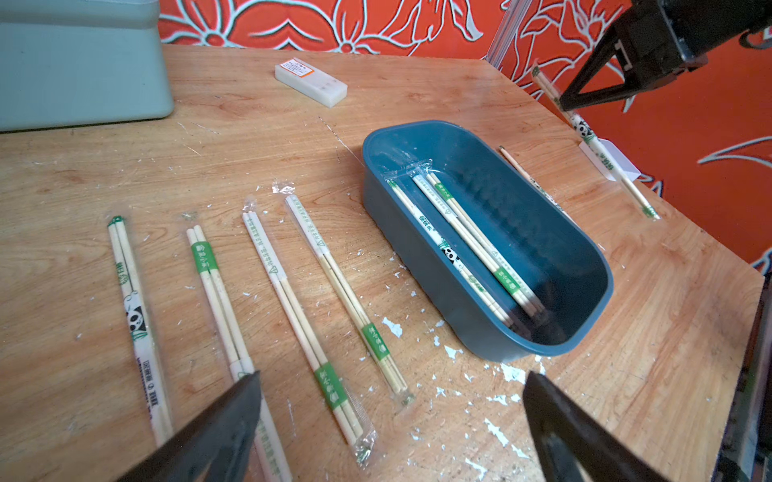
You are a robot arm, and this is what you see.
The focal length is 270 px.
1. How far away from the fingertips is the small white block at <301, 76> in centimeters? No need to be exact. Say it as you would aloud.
Forty-two centimetres
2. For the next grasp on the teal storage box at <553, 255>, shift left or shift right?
Right
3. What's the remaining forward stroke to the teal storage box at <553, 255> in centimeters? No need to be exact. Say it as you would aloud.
Nineteen centimetres
